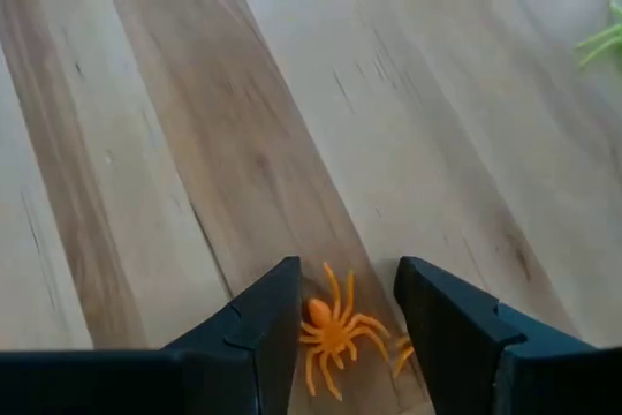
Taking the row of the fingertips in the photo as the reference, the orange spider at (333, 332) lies below it.
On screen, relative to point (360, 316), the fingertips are higher.
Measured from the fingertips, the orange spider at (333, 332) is 0.018 m away.
